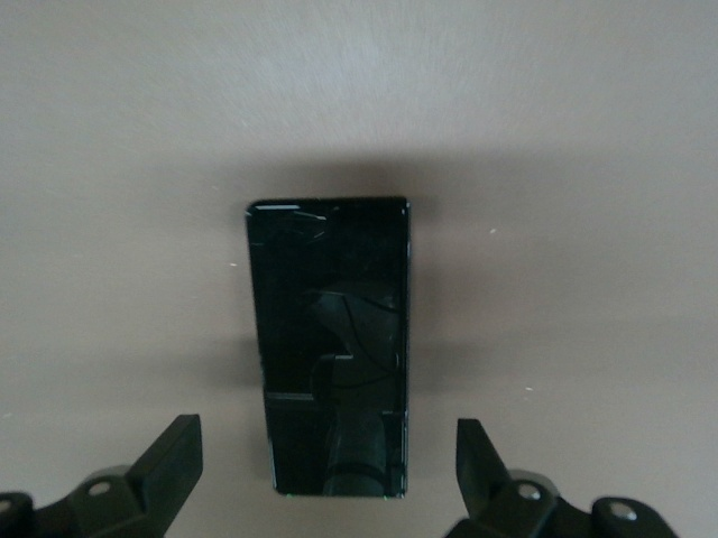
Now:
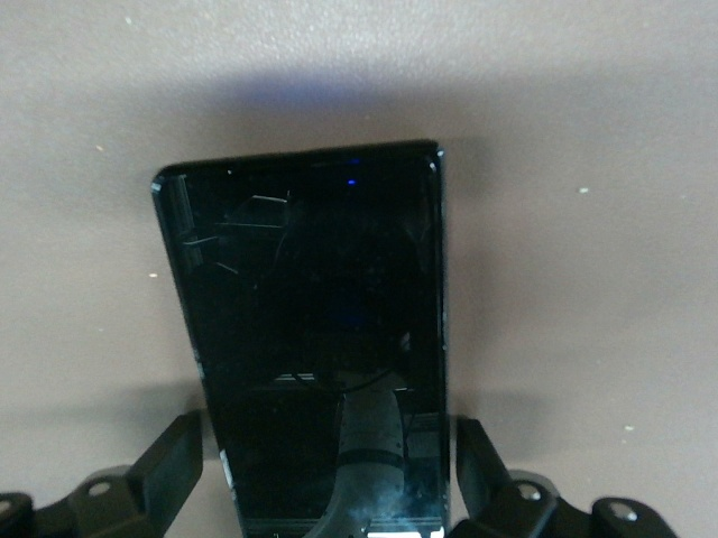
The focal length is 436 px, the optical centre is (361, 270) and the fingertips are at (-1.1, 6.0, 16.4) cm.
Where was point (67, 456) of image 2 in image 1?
[141, 397]
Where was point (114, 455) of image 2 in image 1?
[174, 400]
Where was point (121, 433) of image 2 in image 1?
[189, 377]
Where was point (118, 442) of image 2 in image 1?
[184, 385]
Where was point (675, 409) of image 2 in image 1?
[558, 377]
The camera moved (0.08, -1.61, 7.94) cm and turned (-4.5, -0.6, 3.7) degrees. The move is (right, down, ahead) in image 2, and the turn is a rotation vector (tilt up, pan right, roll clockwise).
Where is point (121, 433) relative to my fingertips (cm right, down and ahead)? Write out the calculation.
Same point in image 1: (189, 377)
Lens distortion: small
Without the rotation = (189, 377) rotated by (4.5, 0.6, -3.7) degrees = (203, 351)
Disparity in x = 203 - 121 = 82 px
Pixels from centre = 203 - 361 = -158 px
Depth = (focal length × move right - pixels from centre × move ahead) / disparity = (436 × 0.08 - (-158) × 7.94) / 82 = (34.88 - (-1254.52)) / 82 = 1289.4 / 82 = 15.7 cm
Right of the camera = (x - centre x) × depth / focal length = (121 - 361) × 15.7 / 436 = -8.6 cm
Down from the camera = (y - centre y) × depth / focal length = (433 - 270) × 15.7 / 436 = 5.9 cm
From the fingertips = (right, down, depth) - fingertips = (-8.6, 5.9, 15.7) - (-1.1, 6.0, 16.4) = (-7.5, -0.1, -0.7) cm
Would the fingertips close on that exact spot? no
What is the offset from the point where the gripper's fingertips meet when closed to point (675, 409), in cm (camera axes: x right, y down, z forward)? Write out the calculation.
Same point in image 1: (558, 377)
Lens distortion: small
Without the rotation = (558, 377) rotated by (4.5, 0.6, -3.7) degrees = (566, 329)
Disparity in x = 566 - 675 = -109 px
Pixels from centre = 566 - 361 = 205 px
Depth = (focal length × move right - pixels from centre × move ahead) / disparity = (436 × 0.08 - 205 × 7.94) / (-109) = (34.88 - 1627.7) / (-109) = -1592.82 / (-109) = 14.6 cm
Right of the camera ≈ 10.6 cm
Down from the camera ≈ 4.8 cm
From the fingertips = (right, down, depth) - fingertips = (10.6, 4.8, 14.6) - (-1.1, 6.0, 16.4) = (11.7, -1.2, -1.8) cm
Would the fingertips close on that exact spot? no
